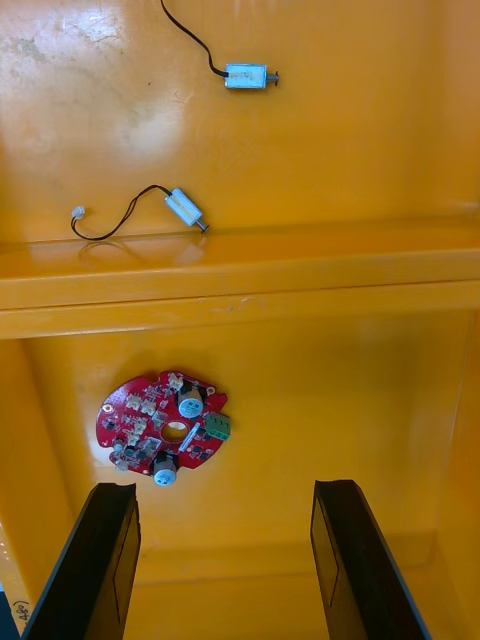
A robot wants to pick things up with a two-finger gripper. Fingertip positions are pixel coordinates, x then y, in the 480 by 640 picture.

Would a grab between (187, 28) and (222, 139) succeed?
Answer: No

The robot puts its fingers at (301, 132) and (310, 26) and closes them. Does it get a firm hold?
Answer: No

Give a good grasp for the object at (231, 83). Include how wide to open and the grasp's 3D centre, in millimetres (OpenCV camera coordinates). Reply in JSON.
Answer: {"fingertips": [[246, 43], [246, 112]], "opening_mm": 32, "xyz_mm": [9, -123, 207]}

